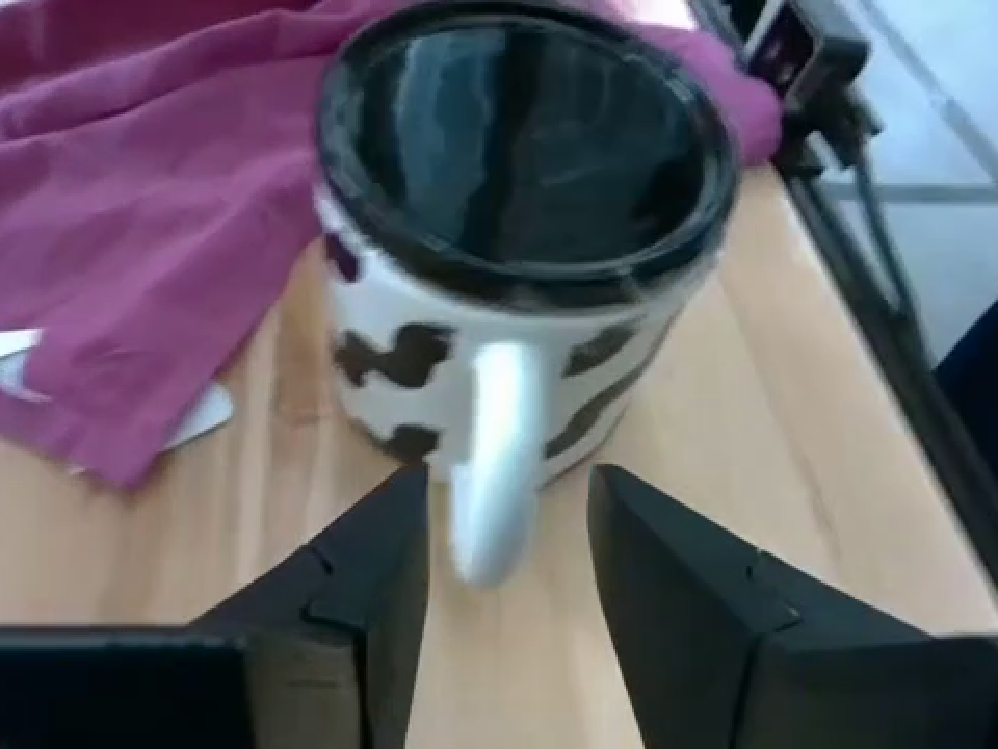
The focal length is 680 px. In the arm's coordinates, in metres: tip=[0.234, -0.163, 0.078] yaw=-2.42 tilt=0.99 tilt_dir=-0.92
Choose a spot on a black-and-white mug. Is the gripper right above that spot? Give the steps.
Black-and-white mug: at (545, 111)
Spot straight below the gripper: (489, 577)
Gap right in the image ≈ 0.011 m
Gap up in the image ≈ 0.106 m
Image right, in the arm's axes = (cos(yaw), sin(yaw)) = (cos(-2.42), sin(-2.42)) = (-0.751, -0.661)
Image up, in the arm's axes = (-sin(yaw), cos(yaw)) = (0.661, -0.751)
Move = gap right × image right + gap up × image up = 0.011 × (-0.751, -0.661) + 0.106 × (0.661, -0.751) = (0.062, -0.087) m
New position = tip + move = (0.234, -0.163) + (0.062, -0.087) = (0.296, -0.250) m
Distance to move = √(0.062² + (-0.087)²) = 0.107 m
Lined up (within 0.02 m)? 0.107 ≥ 0.02, so no
